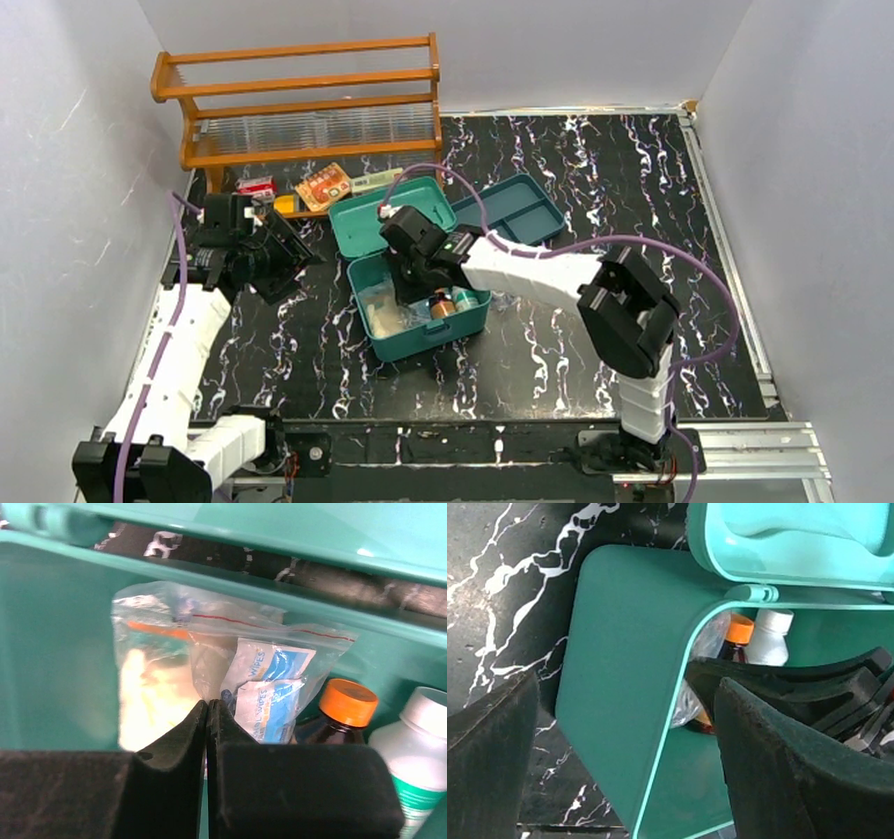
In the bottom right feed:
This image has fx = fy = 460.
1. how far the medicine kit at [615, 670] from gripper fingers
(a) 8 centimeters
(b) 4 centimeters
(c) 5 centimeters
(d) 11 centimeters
(d)
